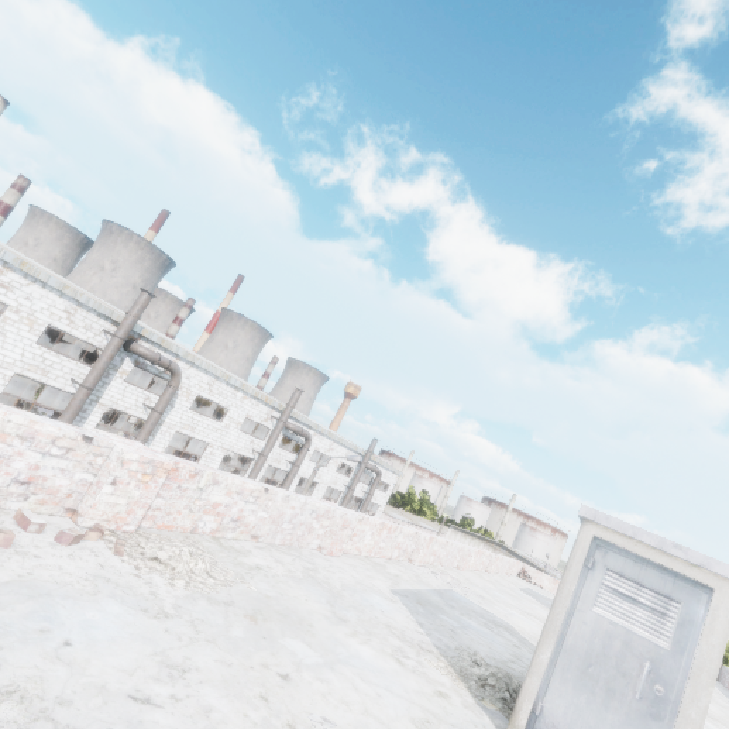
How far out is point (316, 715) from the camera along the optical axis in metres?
3.13

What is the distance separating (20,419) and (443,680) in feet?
16.1

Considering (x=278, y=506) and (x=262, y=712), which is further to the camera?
(x=278, y=506)

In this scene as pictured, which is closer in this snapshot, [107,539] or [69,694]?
[69,694]

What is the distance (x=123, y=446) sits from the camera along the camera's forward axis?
15.8 ft

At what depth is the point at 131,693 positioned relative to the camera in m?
2.57

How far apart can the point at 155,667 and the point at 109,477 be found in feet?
7.22

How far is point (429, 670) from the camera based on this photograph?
4.91 metres

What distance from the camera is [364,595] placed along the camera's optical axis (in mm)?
6654

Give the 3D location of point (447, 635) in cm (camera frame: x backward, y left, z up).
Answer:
(-662, -128, -412)

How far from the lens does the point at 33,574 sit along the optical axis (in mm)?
3314

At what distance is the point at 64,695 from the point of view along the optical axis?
2.35 m

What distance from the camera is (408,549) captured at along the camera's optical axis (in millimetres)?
11485

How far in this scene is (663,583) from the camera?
13.2 ft

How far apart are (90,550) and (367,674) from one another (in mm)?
2730

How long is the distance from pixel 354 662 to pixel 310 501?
3491mm

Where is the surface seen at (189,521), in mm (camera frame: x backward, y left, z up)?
(-5726, 2158, -1980)

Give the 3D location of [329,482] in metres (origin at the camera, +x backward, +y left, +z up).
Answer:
(-42.43, 3.16, -11.33)

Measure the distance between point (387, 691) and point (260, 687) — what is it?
139cm

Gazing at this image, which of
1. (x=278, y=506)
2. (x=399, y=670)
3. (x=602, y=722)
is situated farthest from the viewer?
(x=278, y=506)

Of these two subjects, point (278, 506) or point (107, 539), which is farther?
point (278, 506)

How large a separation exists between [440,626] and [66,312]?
22258 mm

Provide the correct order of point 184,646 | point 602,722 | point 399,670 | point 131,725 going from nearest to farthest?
point 131,725, point 184,646, point 602,722, point 399,670
